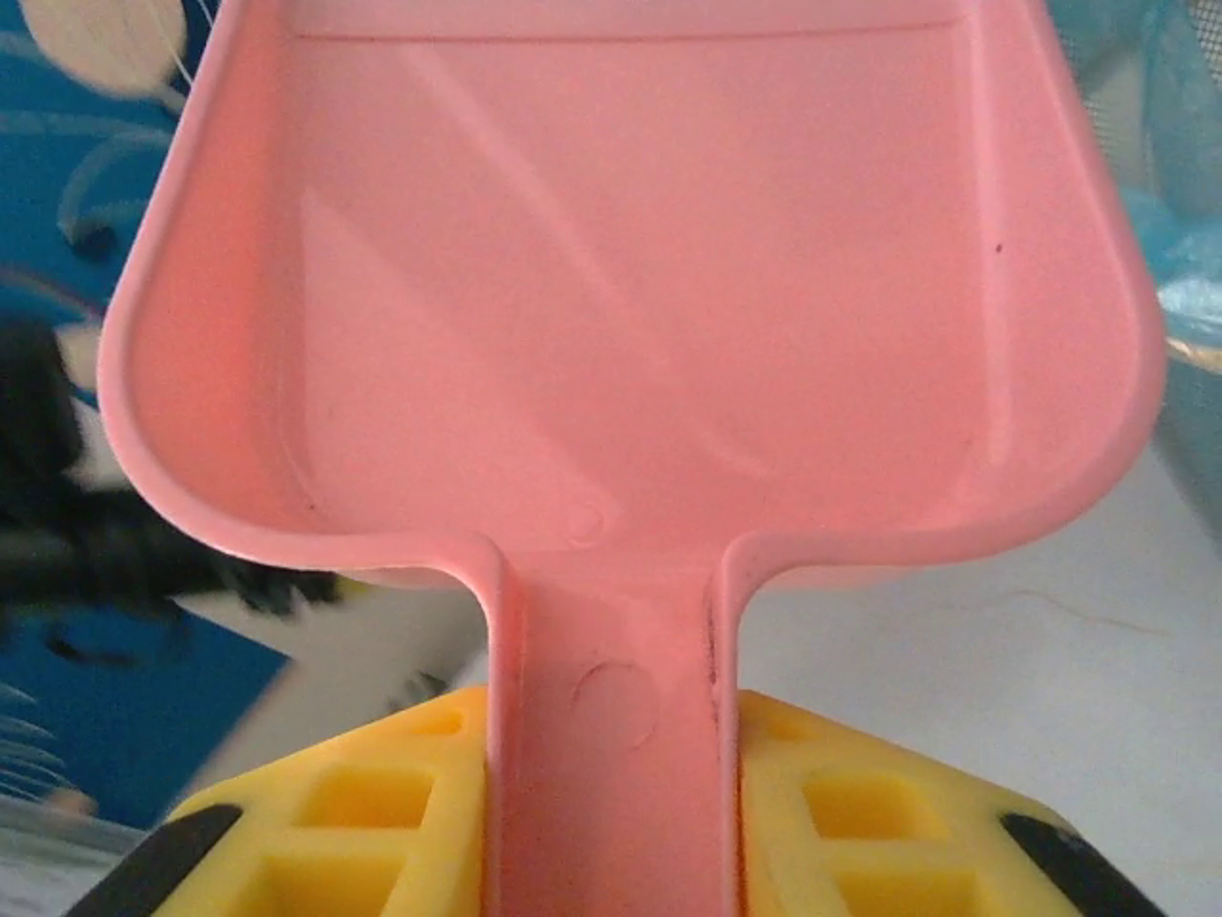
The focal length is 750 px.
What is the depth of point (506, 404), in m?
0.12
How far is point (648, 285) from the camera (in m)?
0.13
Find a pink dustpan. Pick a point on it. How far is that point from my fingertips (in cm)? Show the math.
Where the fingertips would meet: pixel (618, 727), depth ≈ 9.4 cm
Pink dustpan: pixel (608, 314), depth ≈ 12.7 cm
Forward = object depth - fingertip depth = 12.7 - 9.4 = 3.3 cm
Right of the fingertips ≈ -0.1 cm
Down from the fingertips ≈ -5.8 cm
Total distance = sqrt(forward^2 + right^2 + down^2) = sqrt(3.3^2 + (-0.1)^2 + (-5.8)^2) = 6.7 cm
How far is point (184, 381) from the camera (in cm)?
10.7
